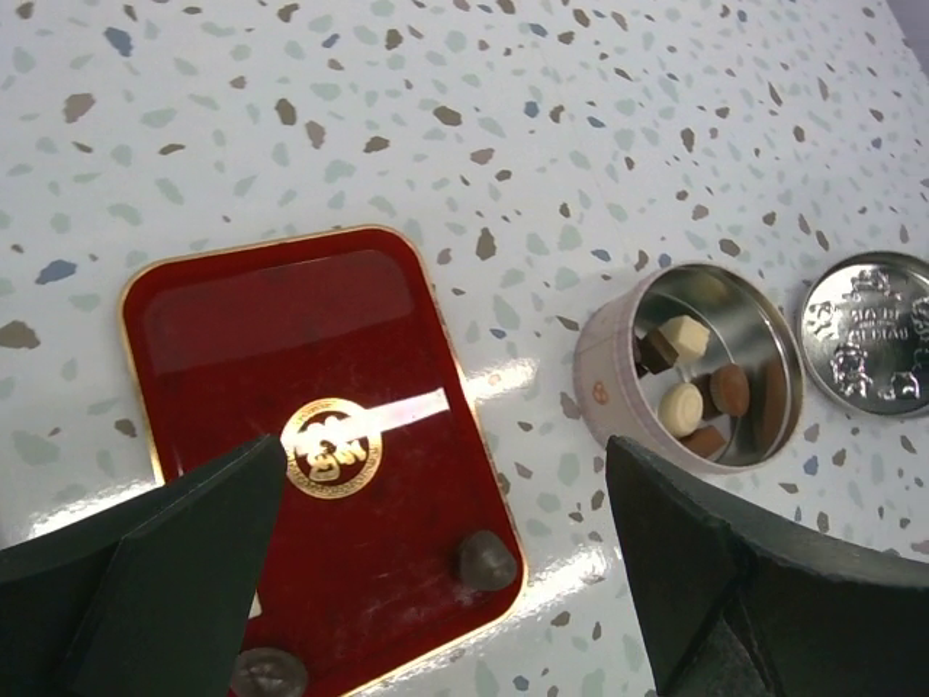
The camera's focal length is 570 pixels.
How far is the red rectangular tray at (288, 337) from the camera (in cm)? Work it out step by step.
True span ~ 24.1 cm
Edges: (248, 247), (393, 670)
Span in pixels = sqrt((393 - 248)**2 + (670 - 247)**2) = 447 px
Depth = focal length * true span / span in pixels = 570 * 24.1 / 447 = 30.7 cm
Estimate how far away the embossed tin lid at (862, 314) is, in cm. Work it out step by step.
True span ~ 13.4 cm
Edges: (862, 254), (862, 411)
Span in pixels = 411 - 254 = 157 px
Depth = focal length * true span / span in pixels = 570 * 13.4 / 157 = 48.6 cm
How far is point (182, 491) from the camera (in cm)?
10.0
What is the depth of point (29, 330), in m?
0.286
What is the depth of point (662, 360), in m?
0.372
